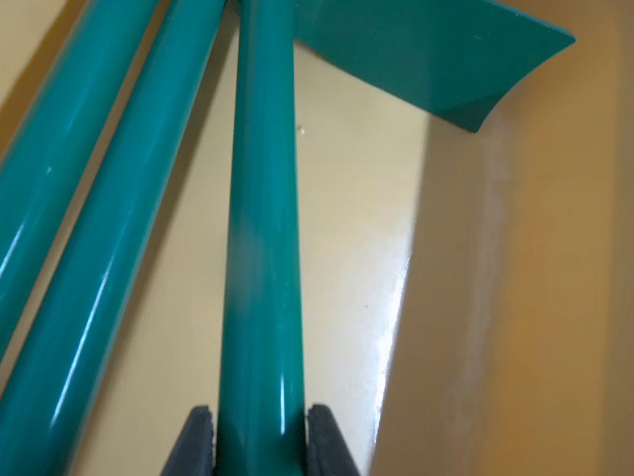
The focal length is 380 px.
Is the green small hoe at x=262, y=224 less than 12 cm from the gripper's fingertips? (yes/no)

Yes.

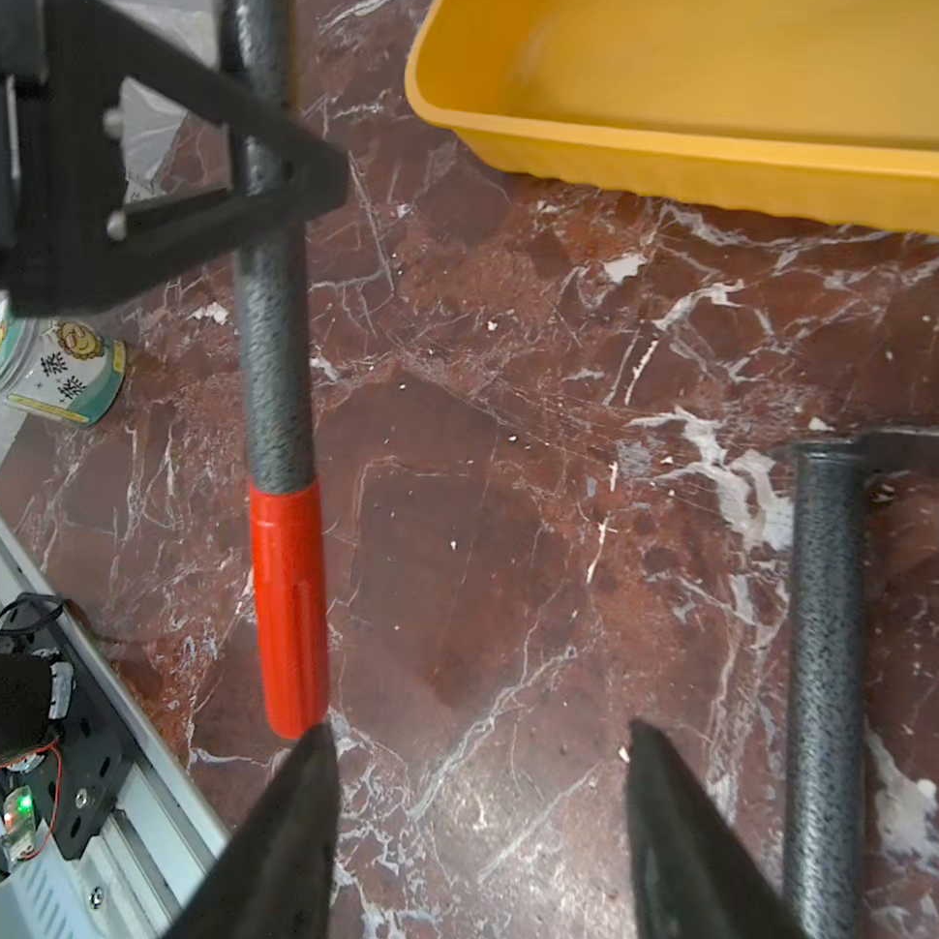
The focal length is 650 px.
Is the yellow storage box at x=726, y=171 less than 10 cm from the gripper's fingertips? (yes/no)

No.

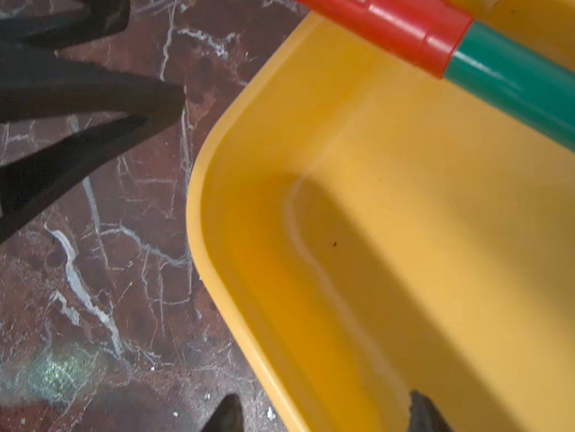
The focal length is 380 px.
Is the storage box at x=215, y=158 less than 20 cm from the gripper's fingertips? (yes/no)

Yes.

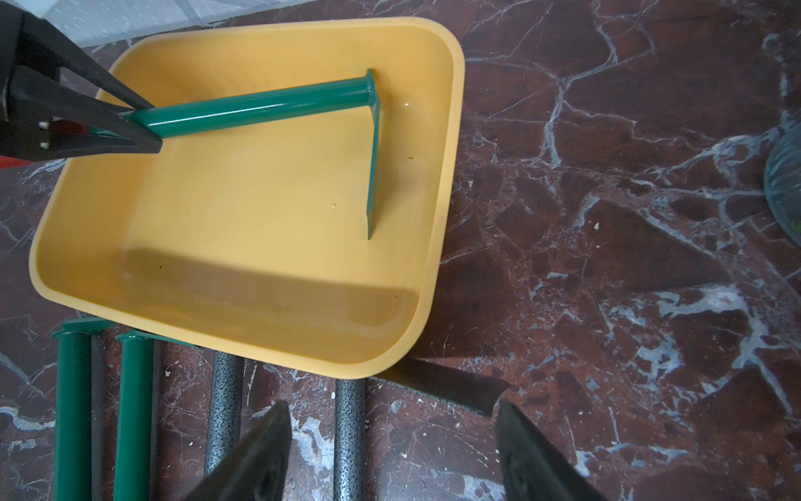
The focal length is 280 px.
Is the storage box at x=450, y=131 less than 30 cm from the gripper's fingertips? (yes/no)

Yes.

